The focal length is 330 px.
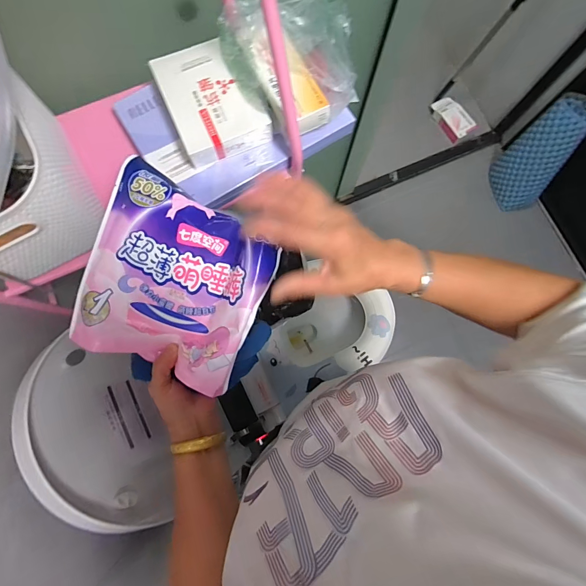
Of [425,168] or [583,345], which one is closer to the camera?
[583,345]

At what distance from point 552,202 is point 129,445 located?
179.0 cm

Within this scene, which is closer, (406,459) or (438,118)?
(406,459)

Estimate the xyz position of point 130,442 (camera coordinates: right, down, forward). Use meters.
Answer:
(-0.265, 0.244, 0.538)

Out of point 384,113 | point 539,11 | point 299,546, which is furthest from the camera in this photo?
point 384,113

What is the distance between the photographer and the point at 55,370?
0.465 metres

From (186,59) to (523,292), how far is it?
508mm

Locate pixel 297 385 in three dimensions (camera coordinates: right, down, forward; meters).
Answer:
(0.011, 0.250, 0.898)

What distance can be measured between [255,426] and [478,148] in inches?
60.21

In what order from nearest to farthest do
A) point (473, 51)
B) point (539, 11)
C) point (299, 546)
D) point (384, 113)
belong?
point (299, 546), point (539, 11), point (473, 51), point (384, 113)

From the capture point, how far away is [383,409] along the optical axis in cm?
28.0

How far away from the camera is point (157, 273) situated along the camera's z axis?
0.377 metres

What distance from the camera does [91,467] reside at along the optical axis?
1.530ft

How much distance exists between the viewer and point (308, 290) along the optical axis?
1.019 feet

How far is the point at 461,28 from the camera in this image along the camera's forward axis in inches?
54.75

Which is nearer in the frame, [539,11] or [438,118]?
[539,11]

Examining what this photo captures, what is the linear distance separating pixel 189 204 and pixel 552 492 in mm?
397

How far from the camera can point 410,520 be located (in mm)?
202

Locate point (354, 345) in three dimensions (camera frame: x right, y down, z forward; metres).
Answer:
(0.176, 0.151, 0.946)

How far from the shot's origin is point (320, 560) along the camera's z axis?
225mm

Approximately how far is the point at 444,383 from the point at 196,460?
27.8 centimetres

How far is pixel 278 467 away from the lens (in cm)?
29.4

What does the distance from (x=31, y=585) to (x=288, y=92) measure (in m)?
0.626
